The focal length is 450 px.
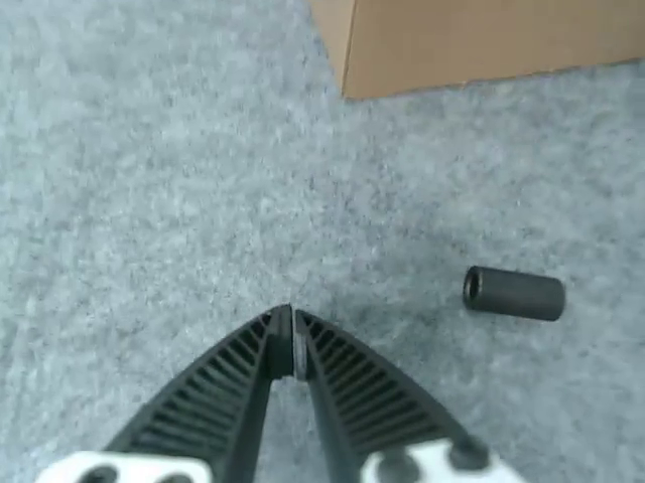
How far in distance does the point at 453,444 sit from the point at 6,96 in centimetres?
25.0

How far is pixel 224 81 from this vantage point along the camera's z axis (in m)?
0.236

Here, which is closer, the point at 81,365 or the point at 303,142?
the point at 81,365

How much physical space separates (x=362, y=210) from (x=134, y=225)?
0.098 m

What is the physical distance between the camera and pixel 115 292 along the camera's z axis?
0.180m

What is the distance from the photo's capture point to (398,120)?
23.1 centimetres

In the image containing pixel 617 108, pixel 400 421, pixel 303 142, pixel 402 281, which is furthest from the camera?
pixel 617 108

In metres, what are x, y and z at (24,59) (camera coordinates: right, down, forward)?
(-0.152, -0.093, 0.233)

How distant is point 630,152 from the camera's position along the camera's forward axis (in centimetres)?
23.1

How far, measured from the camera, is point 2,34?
0.788ft

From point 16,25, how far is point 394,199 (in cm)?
22.4

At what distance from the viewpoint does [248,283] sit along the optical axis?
18.5cm

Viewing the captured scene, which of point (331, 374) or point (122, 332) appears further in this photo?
point (122, 332)

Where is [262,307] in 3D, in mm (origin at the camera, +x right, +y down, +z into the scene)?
(-23, 26, 181)

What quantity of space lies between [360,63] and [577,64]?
13.0 cm

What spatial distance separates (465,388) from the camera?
6.77 inches

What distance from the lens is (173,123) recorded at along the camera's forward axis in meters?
0.220

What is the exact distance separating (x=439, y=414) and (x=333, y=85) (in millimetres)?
192

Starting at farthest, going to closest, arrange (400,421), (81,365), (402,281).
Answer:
1. (402,281)
2. (81,365)
3. (400,421)

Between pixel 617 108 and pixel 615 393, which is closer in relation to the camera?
pixel 615 393

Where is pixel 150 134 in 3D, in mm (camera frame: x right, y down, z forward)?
(-81, -51, 216)

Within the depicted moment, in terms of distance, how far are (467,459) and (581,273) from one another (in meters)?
0.154

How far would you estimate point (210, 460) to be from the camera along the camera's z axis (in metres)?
0.078
